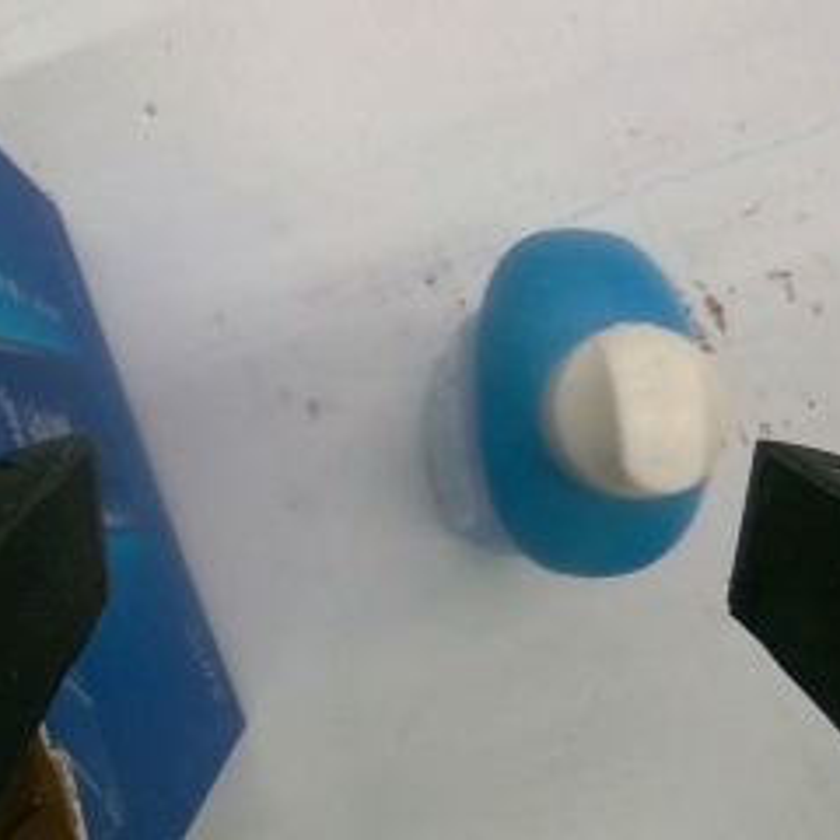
1. How far does the camera sit from the white cap @ column 635, row 397? No need to be exact.
Roughly 13 centimetres
2. Determine whether the white cap @ column 635, row 397 is narrower than 1 centimetre.
No
